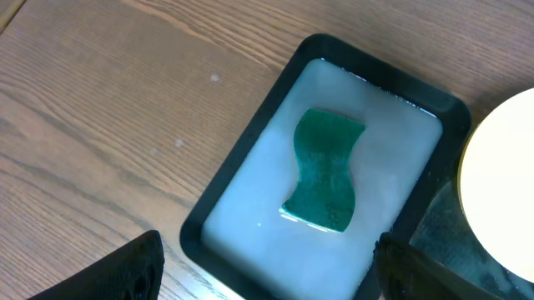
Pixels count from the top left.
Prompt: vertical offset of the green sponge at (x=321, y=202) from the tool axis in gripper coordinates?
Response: Down: 0.089 meters.

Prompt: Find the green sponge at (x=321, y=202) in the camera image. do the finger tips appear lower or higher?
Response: Lower.

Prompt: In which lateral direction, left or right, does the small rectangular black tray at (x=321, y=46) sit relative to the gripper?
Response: Right.

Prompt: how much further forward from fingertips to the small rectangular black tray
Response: 0.247 meters.

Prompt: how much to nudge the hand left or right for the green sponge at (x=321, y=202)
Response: Right: 0.051 meters.

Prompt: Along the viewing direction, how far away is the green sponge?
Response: 0.262 meters.

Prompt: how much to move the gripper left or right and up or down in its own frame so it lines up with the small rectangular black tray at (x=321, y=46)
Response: Right: 0.057 meters, then up: 0.044 meters.

